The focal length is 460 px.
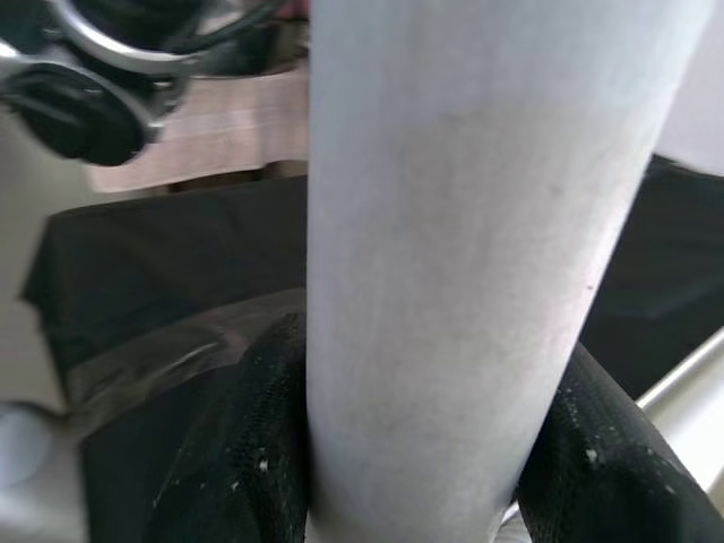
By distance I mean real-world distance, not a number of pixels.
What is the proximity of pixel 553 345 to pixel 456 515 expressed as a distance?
0.029 metres

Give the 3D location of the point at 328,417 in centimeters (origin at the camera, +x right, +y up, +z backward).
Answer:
(-0.5, -2.0, -6.1)

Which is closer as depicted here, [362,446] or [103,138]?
[362,446]

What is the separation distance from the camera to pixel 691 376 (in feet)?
0.919

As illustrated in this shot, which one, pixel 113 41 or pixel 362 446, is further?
pixel 113 41

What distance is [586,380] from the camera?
0.064 m

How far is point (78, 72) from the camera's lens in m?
0.210

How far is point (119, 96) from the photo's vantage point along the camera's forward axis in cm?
22.6

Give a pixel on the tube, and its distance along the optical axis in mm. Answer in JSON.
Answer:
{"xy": [475, 226], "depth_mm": 49}

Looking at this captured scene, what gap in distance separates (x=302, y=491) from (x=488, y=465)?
0.027 meters

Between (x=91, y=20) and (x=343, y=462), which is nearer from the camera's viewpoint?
(x=343, y=462)

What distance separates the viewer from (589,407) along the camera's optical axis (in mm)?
61

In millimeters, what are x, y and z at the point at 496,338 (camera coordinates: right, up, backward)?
(15, -8, -52)

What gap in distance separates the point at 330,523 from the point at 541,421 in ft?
0.115

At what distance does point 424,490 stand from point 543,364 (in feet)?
0.076

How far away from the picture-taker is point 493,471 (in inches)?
2.44

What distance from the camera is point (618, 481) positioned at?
0.183 ft

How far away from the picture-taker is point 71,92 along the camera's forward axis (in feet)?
0.709
